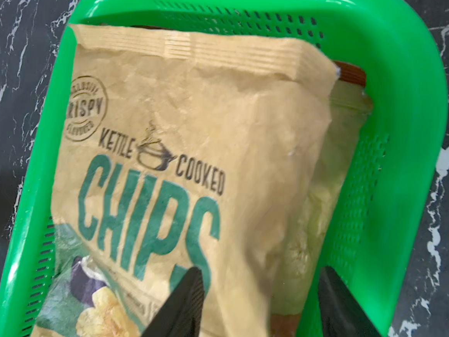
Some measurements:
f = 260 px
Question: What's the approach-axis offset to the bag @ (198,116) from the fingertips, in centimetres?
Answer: 7.2cm.

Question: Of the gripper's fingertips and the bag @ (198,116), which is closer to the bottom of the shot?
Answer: The gripper's fingertips.

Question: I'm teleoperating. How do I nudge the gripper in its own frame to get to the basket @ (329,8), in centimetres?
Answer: Right by 3.5cm, up by 8.1cm, forward by 8.8cm.

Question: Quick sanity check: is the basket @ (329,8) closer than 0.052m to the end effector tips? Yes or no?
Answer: No.

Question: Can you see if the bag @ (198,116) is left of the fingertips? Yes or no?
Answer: Yes.

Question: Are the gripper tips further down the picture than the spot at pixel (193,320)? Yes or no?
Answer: No.

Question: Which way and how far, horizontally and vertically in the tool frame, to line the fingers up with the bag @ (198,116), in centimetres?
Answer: Left by 3.6cm, up by 3.0cm.

